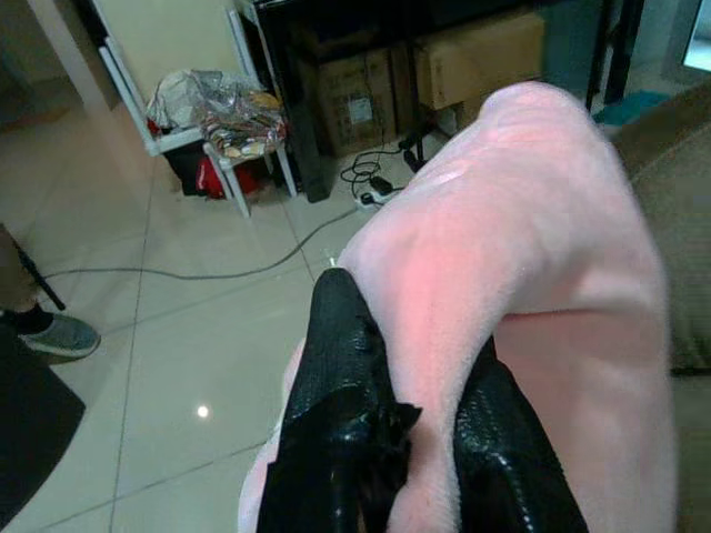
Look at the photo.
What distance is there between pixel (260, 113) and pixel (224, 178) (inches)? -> approximately 14.1 in
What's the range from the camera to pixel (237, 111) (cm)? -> approximately 147.7 cm
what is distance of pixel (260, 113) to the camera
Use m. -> approximately 1.513 m
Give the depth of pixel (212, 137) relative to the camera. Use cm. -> approximately 153.7 cm
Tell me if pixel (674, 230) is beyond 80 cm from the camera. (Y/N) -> N
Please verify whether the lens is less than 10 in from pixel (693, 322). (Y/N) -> N
